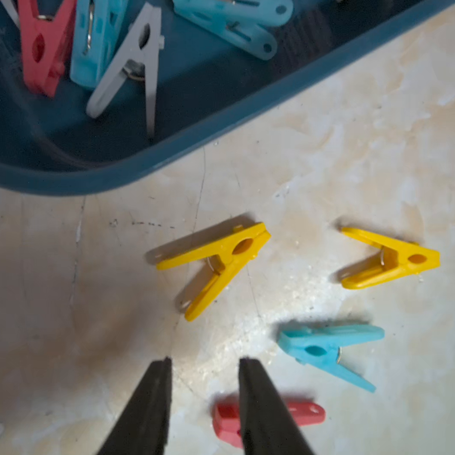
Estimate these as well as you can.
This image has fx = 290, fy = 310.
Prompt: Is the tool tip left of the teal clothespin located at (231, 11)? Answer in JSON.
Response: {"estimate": true}

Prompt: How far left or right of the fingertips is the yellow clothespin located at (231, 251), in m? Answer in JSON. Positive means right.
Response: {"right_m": 0.014}

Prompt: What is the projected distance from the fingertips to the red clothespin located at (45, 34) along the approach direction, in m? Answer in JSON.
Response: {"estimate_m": 0.081}

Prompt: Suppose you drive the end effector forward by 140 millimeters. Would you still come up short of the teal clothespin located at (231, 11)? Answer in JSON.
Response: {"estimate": false}

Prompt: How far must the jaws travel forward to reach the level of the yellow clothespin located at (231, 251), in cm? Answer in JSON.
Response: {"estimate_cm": 5.3}

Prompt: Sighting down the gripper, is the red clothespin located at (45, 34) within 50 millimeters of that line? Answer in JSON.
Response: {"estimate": false}

